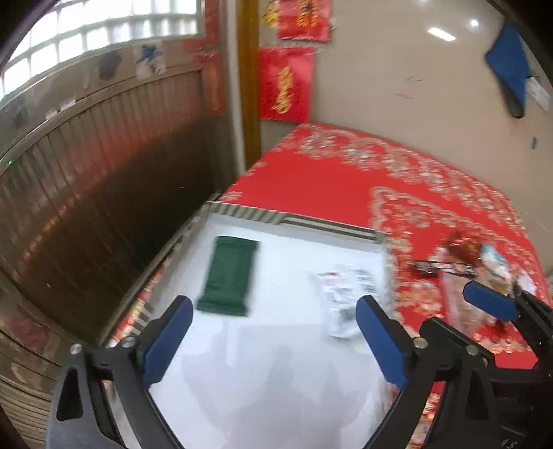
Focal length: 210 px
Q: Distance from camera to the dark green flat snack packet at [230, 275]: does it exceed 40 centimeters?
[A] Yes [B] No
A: B
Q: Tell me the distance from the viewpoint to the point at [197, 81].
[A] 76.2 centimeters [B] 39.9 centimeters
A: B
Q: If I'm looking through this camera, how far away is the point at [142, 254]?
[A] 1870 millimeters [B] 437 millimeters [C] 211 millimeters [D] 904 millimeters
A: B
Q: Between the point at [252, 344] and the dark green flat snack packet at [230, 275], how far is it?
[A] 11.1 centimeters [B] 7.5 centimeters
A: B
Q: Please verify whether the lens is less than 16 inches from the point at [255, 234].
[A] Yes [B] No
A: A
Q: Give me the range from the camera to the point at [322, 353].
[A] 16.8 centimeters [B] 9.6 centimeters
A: A
